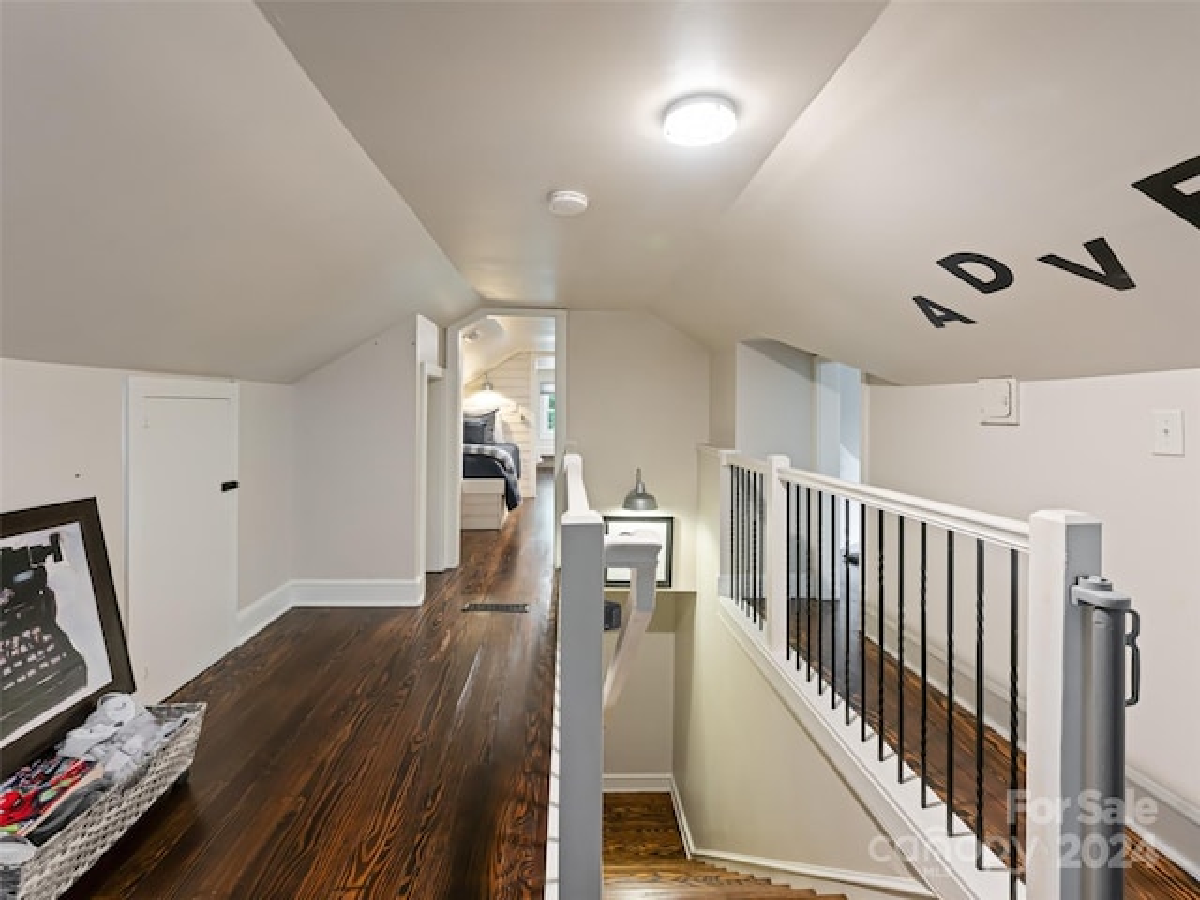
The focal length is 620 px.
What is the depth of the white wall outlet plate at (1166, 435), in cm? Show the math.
Edge pixels: (1168, 409), (1168, 456)
True size ~ 13.7 cm
Size in pixels = 456 - 409 = 47 px
Depth = focal length * true size / size in pixels = 620 * 13.7 / 47 = 180.7 cm
